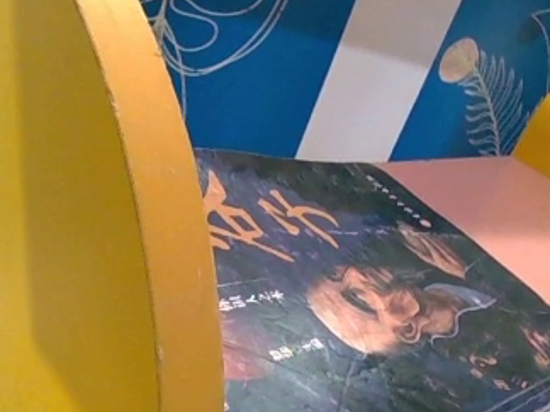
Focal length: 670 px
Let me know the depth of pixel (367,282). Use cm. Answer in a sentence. It's roughly 24.4 cm from the lens.
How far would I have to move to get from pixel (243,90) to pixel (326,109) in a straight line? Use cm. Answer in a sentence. I get 9.9 cm.
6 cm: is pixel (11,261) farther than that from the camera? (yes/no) yes
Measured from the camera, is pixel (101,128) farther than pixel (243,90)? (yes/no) no
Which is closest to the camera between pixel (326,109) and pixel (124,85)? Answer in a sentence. Pixel (124,85) is closest.
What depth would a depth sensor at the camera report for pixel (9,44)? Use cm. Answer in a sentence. Its depth is about 12.4 cm.
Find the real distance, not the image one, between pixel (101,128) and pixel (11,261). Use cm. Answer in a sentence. They're about 4.7 cm apart.
